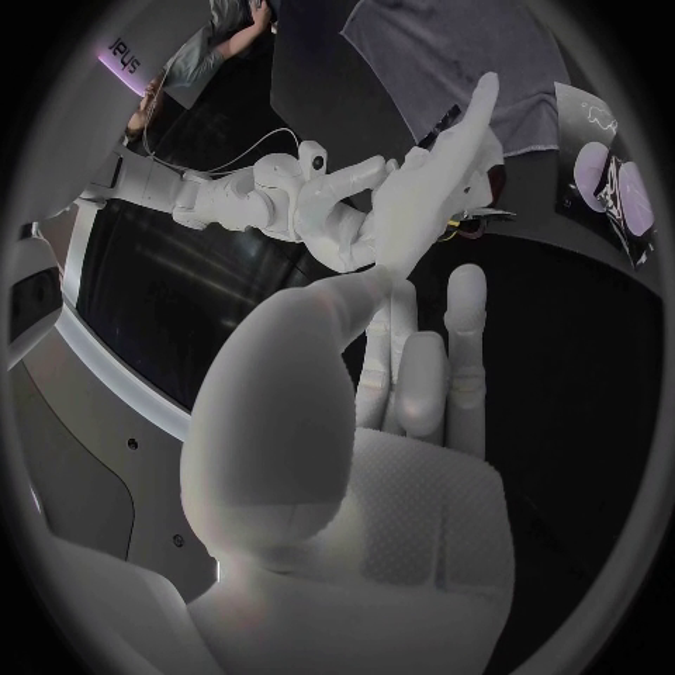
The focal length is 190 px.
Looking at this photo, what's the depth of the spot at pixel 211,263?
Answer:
Approximately 83.0 cm.
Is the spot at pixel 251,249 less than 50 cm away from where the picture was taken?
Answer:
No.
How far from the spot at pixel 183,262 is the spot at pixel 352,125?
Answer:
Somewhere around 94.8 cm.
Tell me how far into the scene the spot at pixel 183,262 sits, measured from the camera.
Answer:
Close to 77.2 cm.
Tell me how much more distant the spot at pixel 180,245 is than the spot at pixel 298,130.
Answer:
The gap is 23.3 cm.
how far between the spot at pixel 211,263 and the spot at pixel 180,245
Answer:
19.7 cm
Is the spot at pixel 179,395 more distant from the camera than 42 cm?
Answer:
Yes.
